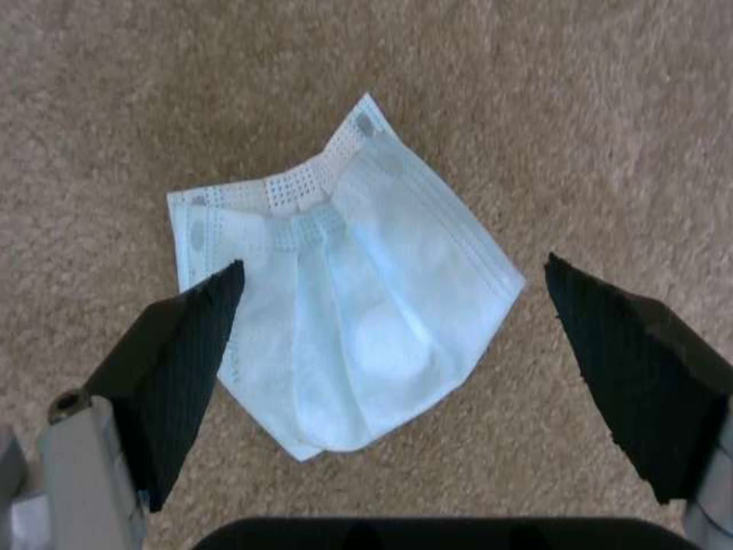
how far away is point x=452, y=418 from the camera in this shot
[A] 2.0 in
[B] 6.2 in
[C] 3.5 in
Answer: B
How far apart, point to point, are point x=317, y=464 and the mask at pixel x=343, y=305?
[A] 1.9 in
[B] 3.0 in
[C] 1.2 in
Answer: A
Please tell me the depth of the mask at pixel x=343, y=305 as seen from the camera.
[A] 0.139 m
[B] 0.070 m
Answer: A
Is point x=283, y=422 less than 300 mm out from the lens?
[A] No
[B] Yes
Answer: B
